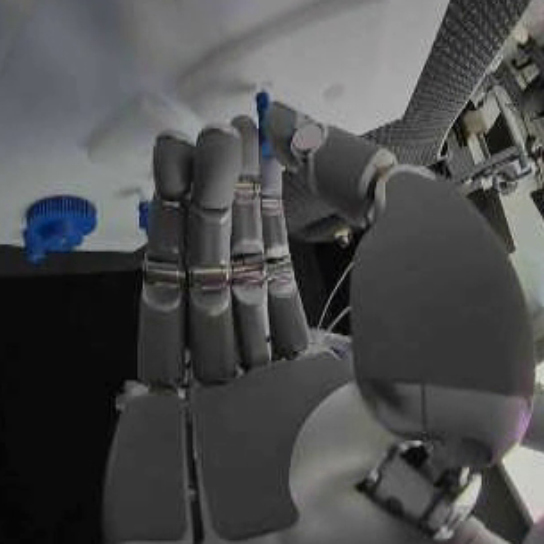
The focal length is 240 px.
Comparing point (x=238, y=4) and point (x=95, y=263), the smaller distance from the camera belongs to point (x=238, y=4).
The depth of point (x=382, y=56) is 117 millimeters.
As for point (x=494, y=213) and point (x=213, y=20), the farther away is point (x=494, y=213).
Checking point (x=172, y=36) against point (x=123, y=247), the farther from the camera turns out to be point (x=123, y=247).
